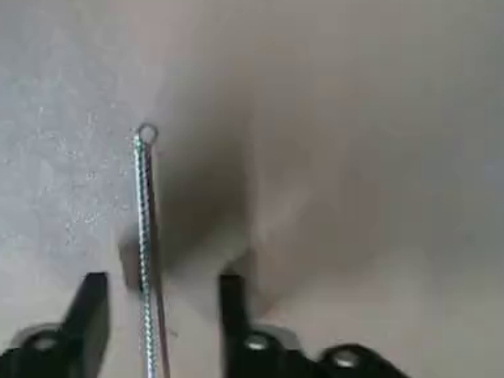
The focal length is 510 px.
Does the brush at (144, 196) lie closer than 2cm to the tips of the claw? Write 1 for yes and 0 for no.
0
